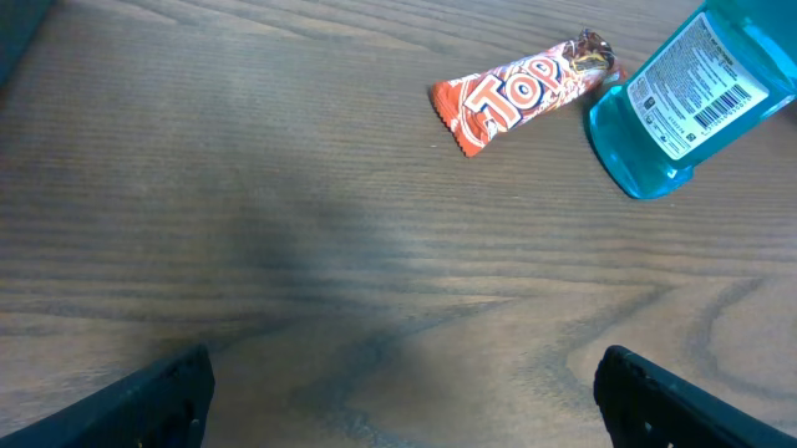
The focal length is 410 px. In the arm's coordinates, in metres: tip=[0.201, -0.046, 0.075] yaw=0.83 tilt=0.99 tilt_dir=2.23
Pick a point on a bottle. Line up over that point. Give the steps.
Bottle: at (715, 81)
Where the gripper would land: (343, 402)
Gap right in the picture ≈ 0.167 m
Gap up in the picture ≈ 0.150 m
Picture right, in the arm's axes = (cos(yaw), sin(yaw)) = (cos(0.83), sin(0.83)) = (0.675, 0.738)
Picture up, in the arm's axes = (-sin(yaw), cos(yaw)) = (-0.738, 0.675)
Move = gap right × picture right + gap up × picture up = 0.167 × (0.675, 0.738) + 0.150 × (-0.738, 0.675) = (0.002, 0.224) m
Target = tip + move = (0.201, -0.046) + (0.002, 0.224) = (0.203, 0.178) m
Length of the move = √(0.002² + 0.224²) = 0.224 m
Already lined up (within 0.02 m)? 0.224 ≥ 0.02, so no
